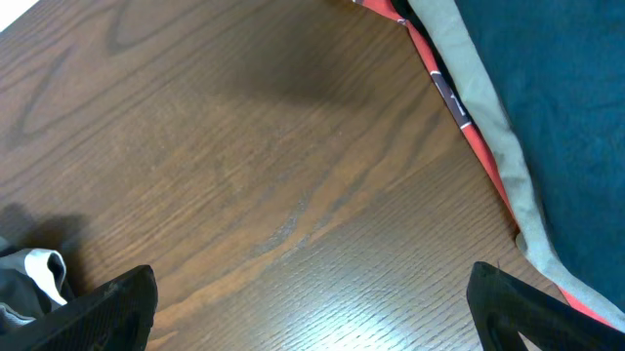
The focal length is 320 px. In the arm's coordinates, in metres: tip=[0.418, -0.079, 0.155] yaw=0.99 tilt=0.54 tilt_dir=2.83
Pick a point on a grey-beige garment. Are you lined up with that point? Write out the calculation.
Grey-beige garment: at (463, 50)
Where the gripper would land: (342, 236)
Gap right in the picture ≈ 0.082 m
Gap up in the picture ≈ 0.126 m
Picture right, in the arm's axes = (cos(yaw), sin(yaw)) = (cos(0.99), sin(0.99)) = (0.549, 0.836)
Picture up, in the arm's axes = (-sin(yaw), cos(yaw)) = (-0.836, 0.549)
Move = gap right · picture right + gap up · picture up = 0.082 · (0.549, 0.836) + 0.126 · (-0.836, 0.549) = (-0.060, 0.138) m
New position = tip + move = (0.418, -0.079) + (-0.060, 0.138) = (0.358, 0.059) m
Length of the move = √((-0.060)² + 0.138²) = 0.150 m
Lined up (within 0.02 m)? 0.150 ≥ 0.02, so no
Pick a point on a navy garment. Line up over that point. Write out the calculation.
Navy garment: at (550, 42)
Where the gripper would land: (342, 236)
Gap right in the picture ≈ 0.130 m
Gap up in the picture ≈ 0.123 m
Picture right, in the arm's axes = (cos(yaw), sin(yaw)) = (cos(0.99), sin(0.99)) = (0.549, 0.836)
Picture up, in the arm's axes = (-sin(yaw), cos(yaw)) = (-0.836, 0.549)
Move = gap right · picture right + gap up · picture up = 0.130 · (0.549, 0.836) + 0.123 · (-0.836, 0.549) = (-0.031, 0.176) m
New position = tip + move = (0.418, -0.079) + (-0.031, 0.176) = (0.387, 0.097) m
Length of the move = √((-0.031)² + 0.176²) = 0.179 m
Lined up to begin with (within 0.02 m)? 0.179 ≥ 0.02, so no
